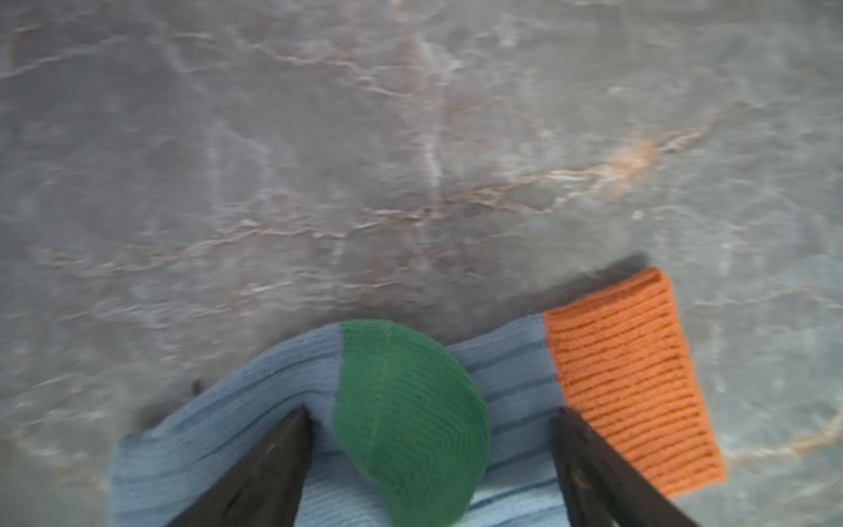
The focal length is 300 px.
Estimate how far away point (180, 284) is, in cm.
9.7
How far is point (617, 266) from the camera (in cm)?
9.7
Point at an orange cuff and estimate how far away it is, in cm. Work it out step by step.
Location: (616, 339)
Edges: (575, 409), (692, 373)
Apparent size = sqrt((692 - 575)**2 + (409 - 373)**2) = 122 px
Physical size ~ 3.8 cm
Depth = focal length * physical size / apparent size = 300 * 3.8 / 122 = 9.3 cm
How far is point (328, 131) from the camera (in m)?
0.092
